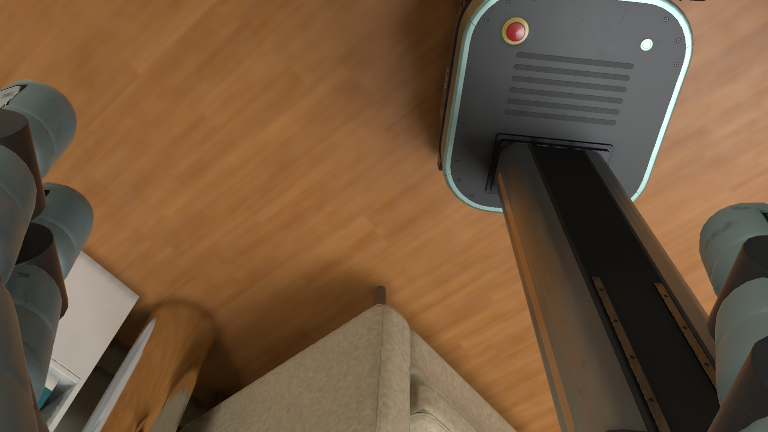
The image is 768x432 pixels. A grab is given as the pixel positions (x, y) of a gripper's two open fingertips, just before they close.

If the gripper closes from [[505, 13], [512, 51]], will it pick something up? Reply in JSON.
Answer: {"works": true}

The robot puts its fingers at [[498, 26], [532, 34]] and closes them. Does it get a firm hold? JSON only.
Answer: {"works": true}

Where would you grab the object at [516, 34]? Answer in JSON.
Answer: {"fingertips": [[501, 40], [529, 21]]}

